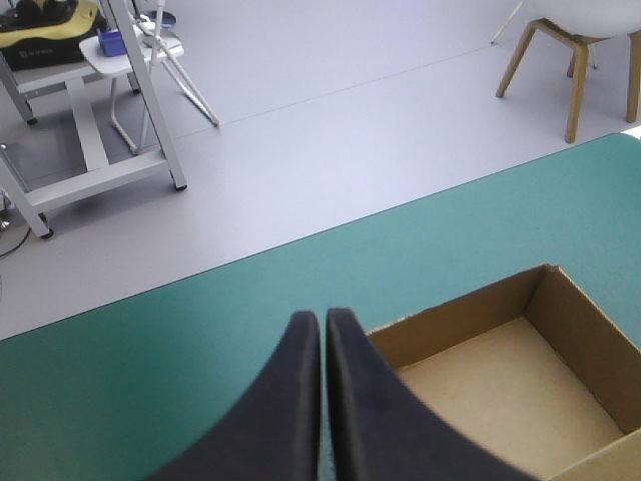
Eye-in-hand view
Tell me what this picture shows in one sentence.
A dark gripper reaches over a green surface beside an open brown cardboard box, with a pale floor, wooden chair legs and a metal frame in the background.
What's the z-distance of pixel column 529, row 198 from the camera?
about 0.81 m
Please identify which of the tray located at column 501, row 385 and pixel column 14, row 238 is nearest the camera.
the tray located at column 501, row 385
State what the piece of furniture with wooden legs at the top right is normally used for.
Sitting on
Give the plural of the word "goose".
Geese
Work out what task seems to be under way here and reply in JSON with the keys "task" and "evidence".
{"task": "possibly putting something into a container or taking something out of it", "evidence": "the gripper is next to an open, empty-looking cardboard box"}
